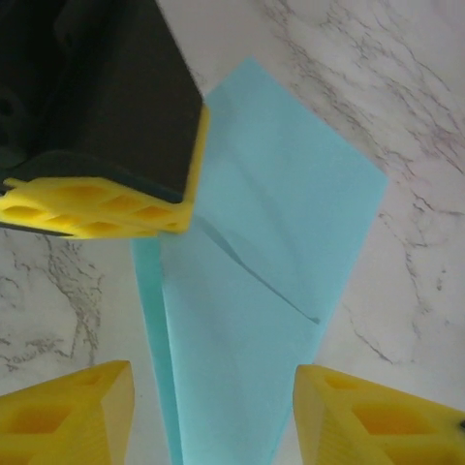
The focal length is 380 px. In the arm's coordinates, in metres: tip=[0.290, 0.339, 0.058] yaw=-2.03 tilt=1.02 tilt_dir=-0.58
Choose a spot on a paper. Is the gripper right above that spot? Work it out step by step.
Paper: at (255, 276)
Where the gripper would land: (190, 410)
Offset right in the image ≈ 0.024 m
Offset up in the image ≈ 0.052 m
Image right, in the arm's axes = (cos(yaw), sin(yaw)) = (cos(-2.03), sin(-2.03)) = (-0.443, -0.896)
Image up, in the arm's axes = (-sin(yaw), cos(yaw)) = (0.896, -0.443)
Move = offset right × image right + offset up × image up = 0.024 × (-0.443, -0.896) + 0.052 × (0.896, -0.443) = (0.036, -0.045) m
New position = tip + move = (0.290, 0.339) + (0.036, -0.045) = (0.326, 0.294) m
Length of the move = √(0.036² + (-0.045)²) = 0.058 m
Lined up (within 0.02 m)? 0.058 ≥ 0.02, so no
